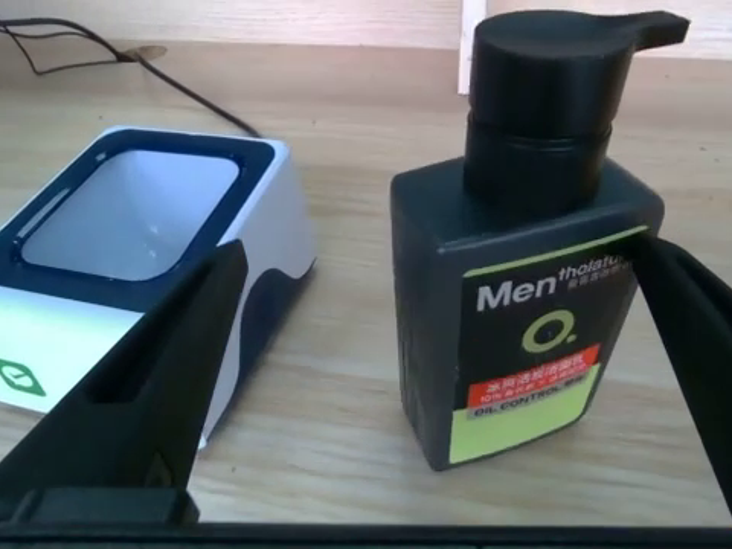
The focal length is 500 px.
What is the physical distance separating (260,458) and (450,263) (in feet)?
0.38

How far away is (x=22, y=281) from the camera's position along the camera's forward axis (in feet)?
0.57

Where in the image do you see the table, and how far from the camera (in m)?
[333, 473], 0.173 m

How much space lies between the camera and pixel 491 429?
15.2cm

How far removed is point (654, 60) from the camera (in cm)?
39.3

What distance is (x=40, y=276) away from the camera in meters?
0.17

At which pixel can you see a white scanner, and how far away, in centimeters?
[119,290], 16.4 centimeters

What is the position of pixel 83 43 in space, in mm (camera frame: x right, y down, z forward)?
(-284, -233, 526)

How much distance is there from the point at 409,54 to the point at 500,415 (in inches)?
14.99

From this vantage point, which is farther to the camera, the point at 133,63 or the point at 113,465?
the point at 133,63

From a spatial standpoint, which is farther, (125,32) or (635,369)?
(125,32)

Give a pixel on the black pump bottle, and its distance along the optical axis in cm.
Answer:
(522, 305), 11.8 cm

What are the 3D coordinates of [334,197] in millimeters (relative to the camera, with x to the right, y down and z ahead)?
(-18, -45, 297)

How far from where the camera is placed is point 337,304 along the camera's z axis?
233 millimetres

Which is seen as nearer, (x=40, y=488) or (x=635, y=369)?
(x=40, y=488)

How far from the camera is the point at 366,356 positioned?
8.23 inches

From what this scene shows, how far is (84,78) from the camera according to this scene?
0.47 meters

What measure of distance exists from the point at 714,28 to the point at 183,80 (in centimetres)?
43.8

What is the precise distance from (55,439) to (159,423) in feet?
0.04

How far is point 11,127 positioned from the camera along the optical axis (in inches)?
15.88
